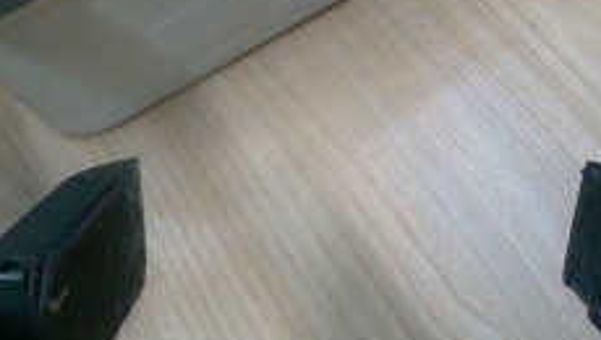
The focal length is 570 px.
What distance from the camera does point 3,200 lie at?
0.228 m

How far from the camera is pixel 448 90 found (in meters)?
0.213

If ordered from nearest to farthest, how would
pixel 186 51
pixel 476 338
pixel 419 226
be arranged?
pixel 476 338, pixel 419 226, pixel 186 51

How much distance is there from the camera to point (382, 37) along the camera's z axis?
232mm

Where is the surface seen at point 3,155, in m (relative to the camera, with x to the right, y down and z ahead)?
(-0.126, -0.006, 0.240)

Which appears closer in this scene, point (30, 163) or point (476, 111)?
point (476, 111)

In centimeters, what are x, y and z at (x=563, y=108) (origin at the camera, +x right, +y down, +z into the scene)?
(9.3, -2.2, 20.0)

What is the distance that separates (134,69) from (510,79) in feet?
0.459

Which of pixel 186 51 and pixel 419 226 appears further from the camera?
pixel 186 51

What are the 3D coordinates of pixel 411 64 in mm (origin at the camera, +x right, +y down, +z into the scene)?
(43, -41, 222)

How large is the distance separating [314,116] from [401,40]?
0.048m

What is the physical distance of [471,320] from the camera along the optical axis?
0.171 meters

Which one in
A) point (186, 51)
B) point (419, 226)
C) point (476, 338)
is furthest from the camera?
point (186, 51)

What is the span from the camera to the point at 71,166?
0.230 metres

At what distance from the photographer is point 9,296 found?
6.2 cm

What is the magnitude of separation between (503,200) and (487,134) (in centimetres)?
2.6

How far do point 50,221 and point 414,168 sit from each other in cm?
14.6

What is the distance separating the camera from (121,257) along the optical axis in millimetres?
87

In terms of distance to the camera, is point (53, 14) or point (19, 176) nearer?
point (53, 14)

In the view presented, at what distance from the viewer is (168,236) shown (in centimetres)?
20.6

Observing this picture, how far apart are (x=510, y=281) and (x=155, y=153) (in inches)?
5.45

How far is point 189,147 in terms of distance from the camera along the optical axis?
22.3cm

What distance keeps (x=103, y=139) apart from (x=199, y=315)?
3.51 inches
